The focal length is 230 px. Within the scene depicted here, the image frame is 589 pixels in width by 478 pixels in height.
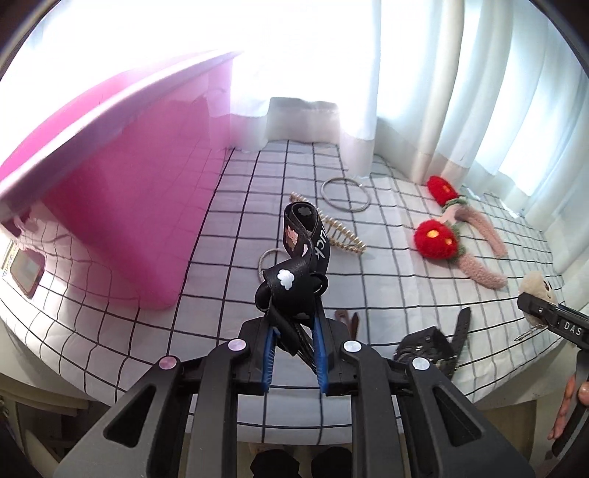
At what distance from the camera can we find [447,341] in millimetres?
160

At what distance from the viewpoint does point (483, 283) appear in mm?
241

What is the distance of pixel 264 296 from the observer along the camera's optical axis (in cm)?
10.5

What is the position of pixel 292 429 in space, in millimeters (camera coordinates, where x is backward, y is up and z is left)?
(-141, -151, 3)

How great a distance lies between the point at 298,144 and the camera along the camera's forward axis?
394mm

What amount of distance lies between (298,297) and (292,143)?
1.194 ft

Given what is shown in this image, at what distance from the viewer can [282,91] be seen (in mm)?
327

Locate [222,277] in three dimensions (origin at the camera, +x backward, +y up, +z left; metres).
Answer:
(-0.224, -0.032, 0.075)

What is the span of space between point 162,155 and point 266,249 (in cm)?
15.2

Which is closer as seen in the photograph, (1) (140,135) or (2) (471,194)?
(1) (140,135)

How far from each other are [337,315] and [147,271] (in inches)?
6.85

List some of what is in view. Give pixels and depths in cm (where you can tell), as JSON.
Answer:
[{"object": "black ribbon band", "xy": [306, 254]}, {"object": "pink box", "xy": [122, 206], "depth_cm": 9.4}, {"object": "black watch", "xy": [427, 346], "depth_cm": 15.1}]

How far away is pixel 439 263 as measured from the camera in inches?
10.39

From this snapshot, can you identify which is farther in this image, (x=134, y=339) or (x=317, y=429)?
(x=134, y=339)

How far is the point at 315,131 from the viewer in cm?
38.8

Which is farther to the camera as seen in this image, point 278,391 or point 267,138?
point 267,138

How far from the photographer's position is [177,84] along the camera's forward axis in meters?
0.096

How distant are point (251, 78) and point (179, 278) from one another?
11.69 inches
